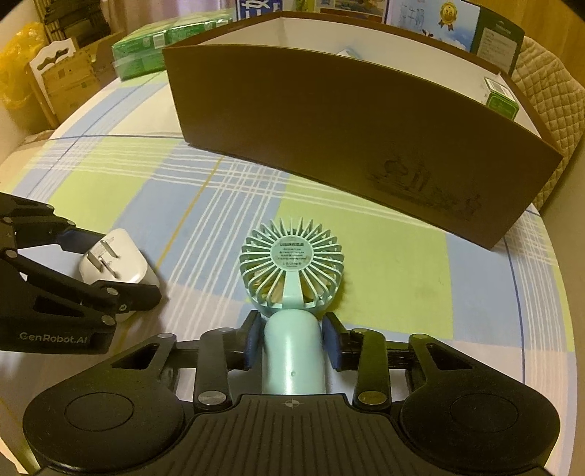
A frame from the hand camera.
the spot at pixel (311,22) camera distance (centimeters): 29.9
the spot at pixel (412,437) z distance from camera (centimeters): 4.3
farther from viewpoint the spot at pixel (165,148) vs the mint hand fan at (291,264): spot at pixel (165,148)
